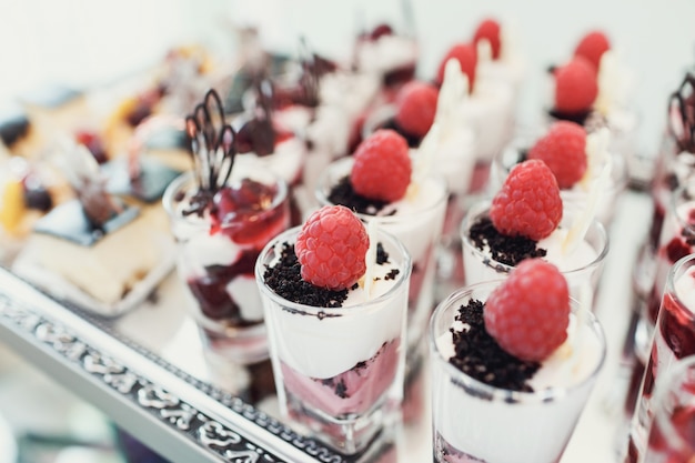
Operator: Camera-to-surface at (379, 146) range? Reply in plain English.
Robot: The z-distance from the camera to the surface at (379, 146) is 13.6 inches.
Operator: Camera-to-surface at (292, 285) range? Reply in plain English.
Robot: The z-distance from the camera to the surface at (292, 285) is 11.9 inches.
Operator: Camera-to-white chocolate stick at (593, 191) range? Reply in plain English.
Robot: The z-distance from the camera to the white chocolate stick at (593, 191) is 11.8 inches.
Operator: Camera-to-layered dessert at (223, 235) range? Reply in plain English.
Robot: The z-distance from the camera to the layered dessert at (223, 235) is 13.5 inches.
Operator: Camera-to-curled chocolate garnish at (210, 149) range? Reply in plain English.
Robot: The z-distance from the camera to the curled chocolate garnish at (210, 149) is 14.0 inches.
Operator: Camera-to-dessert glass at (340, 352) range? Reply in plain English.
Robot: The z-distance from the camera to the dessert glass at (340, 352) is 11.8 inches.
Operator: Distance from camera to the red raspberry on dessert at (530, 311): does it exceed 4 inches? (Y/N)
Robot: Y
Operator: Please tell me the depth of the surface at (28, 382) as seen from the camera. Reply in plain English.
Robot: The distance from the camera to the surface at (28, 382) is 16.8 inches.
